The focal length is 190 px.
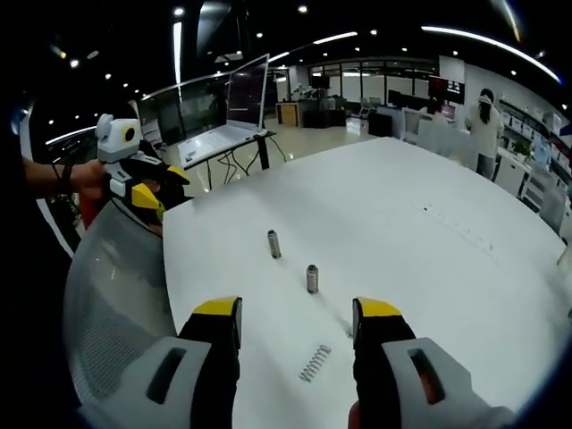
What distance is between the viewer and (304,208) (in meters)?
0.444

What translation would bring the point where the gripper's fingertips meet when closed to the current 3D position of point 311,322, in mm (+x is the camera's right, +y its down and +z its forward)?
(21, 81, 106)

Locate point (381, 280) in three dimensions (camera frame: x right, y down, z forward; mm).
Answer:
(141, 100, 271)

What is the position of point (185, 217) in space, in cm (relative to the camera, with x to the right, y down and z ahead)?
(-29.8, -0.1, 46.4)

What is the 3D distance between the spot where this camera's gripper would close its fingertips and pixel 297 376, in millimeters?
139

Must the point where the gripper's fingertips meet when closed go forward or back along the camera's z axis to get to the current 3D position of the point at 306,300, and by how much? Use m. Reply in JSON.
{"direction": "forward", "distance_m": 0.134}

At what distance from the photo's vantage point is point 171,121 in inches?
175.67

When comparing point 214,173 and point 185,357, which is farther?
point 214,173

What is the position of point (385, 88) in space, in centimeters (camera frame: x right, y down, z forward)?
(282.3, -398.0, 428.1)

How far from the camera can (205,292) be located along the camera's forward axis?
27.8 centimetres

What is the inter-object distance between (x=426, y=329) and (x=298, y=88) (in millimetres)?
5943

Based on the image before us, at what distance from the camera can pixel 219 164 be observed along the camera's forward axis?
2.921 meters

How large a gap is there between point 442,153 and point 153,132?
678.7cm

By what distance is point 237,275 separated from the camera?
1.002 feet

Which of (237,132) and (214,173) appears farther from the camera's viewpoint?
(214,173)

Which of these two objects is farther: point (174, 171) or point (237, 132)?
point (237, 132)

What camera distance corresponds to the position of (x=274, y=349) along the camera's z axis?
0.203 meters

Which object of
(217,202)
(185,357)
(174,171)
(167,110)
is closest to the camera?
(185,357)

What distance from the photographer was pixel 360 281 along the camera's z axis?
274mm

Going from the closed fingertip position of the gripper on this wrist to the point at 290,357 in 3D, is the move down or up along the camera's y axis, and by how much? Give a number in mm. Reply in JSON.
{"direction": "down", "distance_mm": 115}

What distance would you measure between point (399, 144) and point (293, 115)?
4492 millimetres

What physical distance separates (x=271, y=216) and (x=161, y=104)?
257.61 inches

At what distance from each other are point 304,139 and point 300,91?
222.0 cm

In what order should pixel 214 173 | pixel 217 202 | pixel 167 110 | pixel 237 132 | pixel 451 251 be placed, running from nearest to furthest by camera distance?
pixel 451 251 < pixel 217 202 < pixel 237 132 < pixel 214 173 < pixel 167 110

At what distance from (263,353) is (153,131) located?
6.680m

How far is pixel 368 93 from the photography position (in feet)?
14.999

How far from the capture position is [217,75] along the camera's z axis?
4343 millimetres
